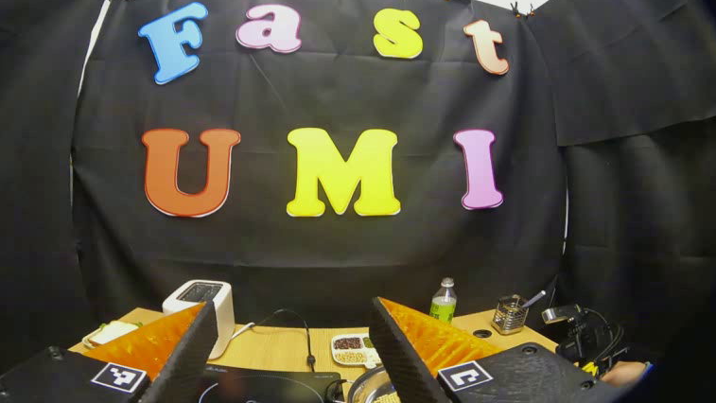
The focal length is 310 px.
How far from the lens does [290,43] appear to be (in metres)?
0.859

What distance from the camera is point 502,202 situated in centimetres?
100.5

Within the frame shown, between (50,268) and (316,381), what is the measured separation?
81.7 cm

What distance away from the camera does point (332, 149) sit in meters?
0.897

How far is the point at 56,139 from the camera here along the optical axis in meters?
0.543

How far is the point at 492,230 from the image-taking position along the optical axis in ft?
3.246

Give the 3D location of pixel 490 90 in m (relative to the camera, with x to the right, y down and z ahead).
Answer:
(0.526, -0.454, 1.005)

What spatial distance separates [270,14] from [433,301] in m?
1.130

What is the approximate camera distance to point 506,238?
3.283 feet

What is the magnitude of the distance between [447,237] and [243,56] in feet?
3.080

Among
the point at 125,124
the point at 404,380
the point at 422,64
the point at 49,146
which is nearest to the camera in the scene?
the point at 404,380

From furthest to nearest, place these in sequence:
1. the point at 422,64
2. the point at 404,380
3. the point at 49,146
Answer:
the point at 422,64
the point at 49,146
the point at 404,380

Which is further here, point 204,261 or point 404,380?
point 204,261

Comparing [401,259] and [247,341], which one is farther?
[401,259]

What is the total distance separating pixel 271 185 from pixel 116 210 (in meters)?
0.505

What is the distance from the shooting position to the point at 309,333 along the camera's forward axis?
74.3cm

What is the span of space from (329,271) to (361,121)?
534 millimetres

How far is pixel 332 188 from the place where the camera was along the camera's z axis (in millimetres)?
900

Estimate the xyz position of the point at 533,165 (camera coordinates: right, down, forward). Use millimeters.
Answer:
(686, -135, 1016)

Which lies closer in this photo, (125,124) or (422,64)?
(125,124)

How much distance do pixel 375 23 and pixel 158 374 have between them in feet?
3.854

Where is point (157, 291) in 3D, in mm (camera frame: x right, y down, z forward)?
(-606, 346, 759)

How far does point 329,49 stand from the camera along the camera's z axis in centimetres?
89.3
